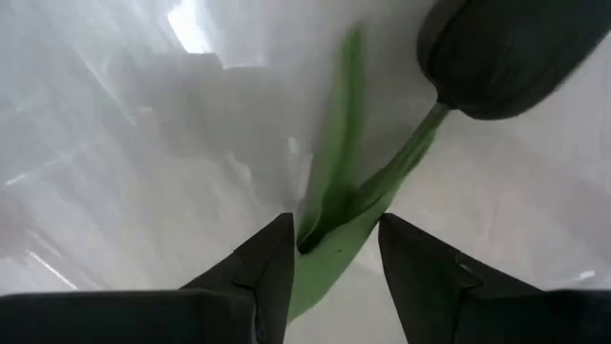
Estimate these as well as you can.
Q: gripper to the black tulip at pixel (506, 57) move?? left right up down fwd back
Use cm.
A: right by 4.2, up by 5.7, back by 1.0
